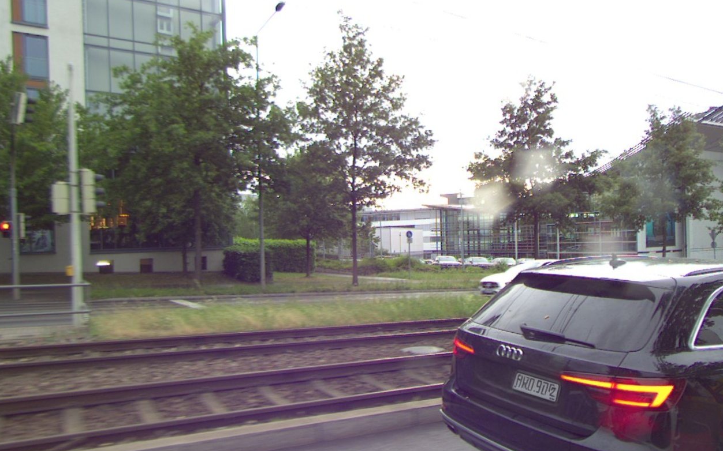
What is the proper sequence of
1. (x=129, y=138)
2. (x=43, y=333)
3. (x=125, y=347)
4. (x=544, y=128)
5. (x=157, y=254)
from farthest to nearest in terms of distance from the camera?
(x=157, y=254) > (x=544, y=128) > (x=129, y=138) > (x=43, y=333) > (x=125, y=347)

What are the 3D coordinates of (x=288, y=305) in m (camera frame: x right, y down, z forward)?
(-1.54, 1.62, 11.97)

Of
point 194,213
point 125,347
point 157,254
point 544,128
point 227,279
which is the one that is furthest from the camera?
point 157,254

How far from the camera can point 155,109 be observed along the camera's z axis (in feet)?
69.6

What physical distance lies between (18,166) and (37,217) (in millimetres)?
2248

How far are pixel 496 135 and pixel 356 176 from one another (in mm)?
10367

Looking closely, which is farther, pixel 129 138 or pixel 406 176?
pixel 406 176

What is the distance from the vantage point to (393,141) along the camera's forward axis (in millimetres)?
27968

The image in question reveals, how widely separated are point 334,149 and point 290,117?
11.7 ft

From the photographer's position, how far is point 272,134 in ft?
76.0

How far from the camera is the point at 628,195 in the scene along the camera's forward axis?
134 feet

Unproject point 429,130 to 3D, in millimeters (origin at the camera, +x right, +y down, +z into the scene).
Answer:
(3352, -4496, 27946)

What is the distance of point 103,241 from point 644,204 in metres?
33.1

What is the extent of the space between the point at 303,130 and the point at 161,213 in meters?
9.07

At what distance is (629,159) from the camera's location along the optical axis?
132 ft

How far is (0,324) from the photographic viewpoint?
11.4 m

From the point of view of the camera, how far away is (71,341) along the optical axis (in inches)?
351

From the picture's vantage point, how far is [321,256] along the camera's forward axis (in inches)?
1859

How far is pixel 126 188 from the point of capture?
76.3 feet

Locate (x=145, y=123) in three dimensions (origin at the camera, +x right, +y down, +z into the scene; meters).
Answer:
(-7.55, -3.44, 20.33)

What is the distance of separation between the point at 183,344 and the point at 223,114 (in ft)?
51.2

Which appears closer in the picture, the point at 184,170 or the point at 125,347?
the point at 125,347

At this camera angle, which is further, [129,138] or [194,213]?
[194,213]
